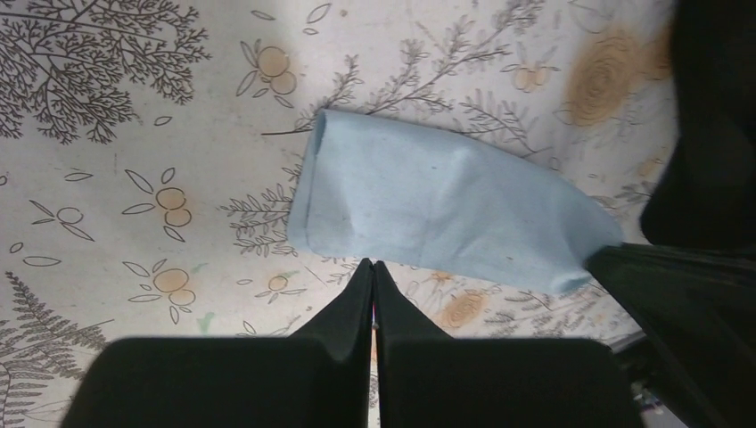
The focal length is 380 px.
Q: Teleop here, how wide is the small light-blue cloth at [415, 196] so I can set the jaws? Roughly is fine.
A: That'd be about 6 cm.
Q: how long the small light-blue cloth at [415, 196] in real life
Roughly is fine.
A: around 14 cm
